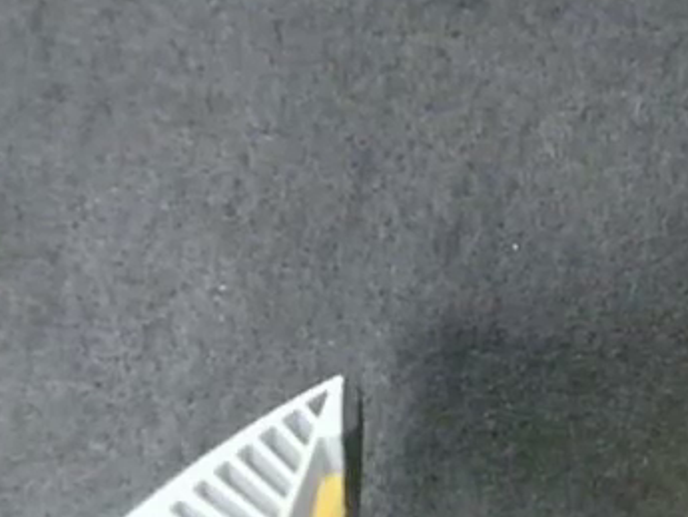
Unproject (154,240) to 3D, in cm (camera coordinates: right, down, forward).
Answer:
(-3.0, -0.3, 14.4)

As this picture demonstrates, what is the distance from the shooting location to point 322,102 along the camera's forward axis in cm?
14.0

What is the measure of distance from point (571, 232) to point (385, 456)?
4.6cm

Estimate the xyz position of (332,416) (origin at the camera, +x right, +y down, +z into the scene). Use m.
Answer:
(-0.001, 0.020, 0.114)

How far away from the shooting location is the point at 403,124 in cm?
13.9

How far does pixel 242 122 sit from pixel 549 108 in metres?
0.05

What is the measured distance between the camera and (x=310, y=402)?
4.60 inches

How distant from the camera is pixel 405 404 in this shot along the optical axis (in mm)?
143

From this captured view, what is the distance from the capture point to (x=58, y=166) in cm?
14.5

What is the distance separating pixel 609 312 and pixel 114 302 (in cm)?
7.8

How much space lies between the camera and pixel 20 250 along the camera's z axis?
0.15m

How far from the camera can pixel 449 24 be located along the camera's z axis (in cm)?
13.7

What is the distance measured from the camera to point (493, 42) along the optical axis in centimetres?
13.6

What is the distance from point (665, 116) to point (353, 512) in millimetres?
74

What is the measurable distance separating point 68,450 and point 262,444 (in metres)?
0.05

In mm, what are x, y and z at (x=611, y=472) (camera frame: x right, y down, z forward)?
(42, 34, 140)

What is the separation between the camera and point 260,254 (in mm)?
143
